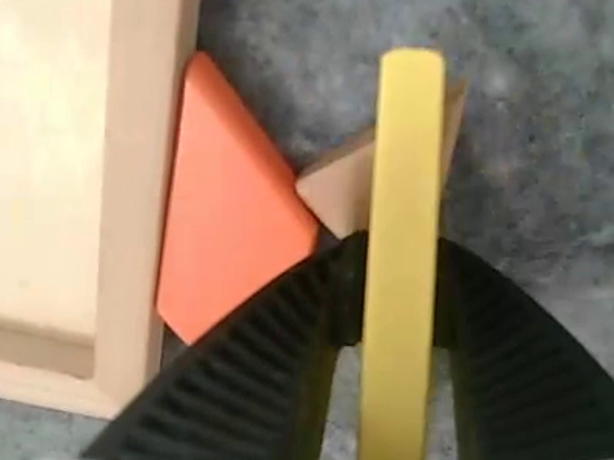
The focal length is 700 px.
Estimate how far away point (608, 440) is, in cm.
8.3
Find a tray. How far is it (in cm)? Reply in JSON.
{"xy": [159, 11], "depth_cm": 10.2}
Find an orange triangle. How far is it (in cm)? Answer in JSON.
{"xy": [226, 197], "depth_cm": 11.8}
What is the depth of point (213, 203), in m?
0.118
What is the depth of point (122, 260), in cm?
12.3
